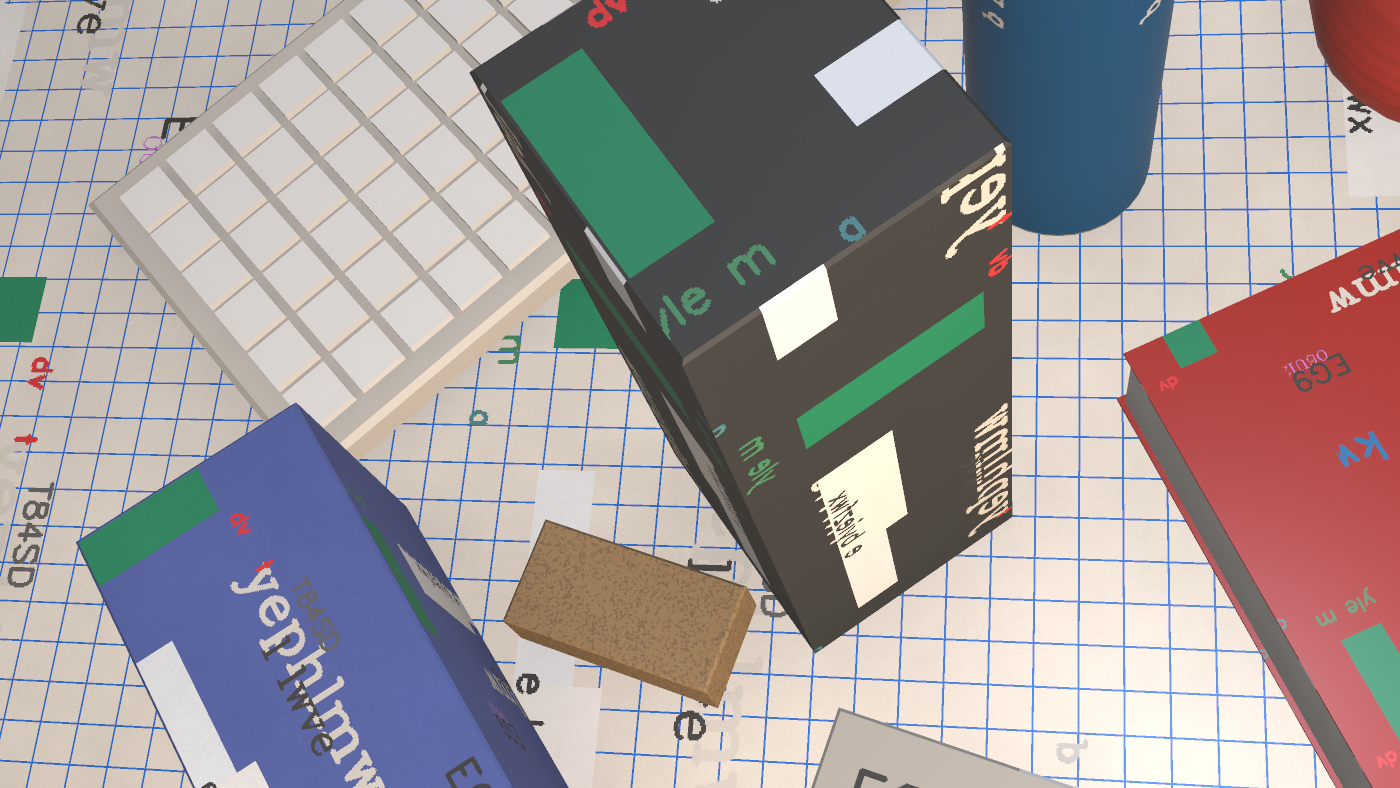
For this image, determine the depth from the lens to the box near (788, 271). About 289 mm.
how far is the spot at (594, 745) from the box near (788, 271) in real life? About 230 mm.
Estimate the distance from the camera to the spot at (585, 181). About 302 mm.
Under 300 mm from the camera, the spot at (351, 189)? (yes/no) No.
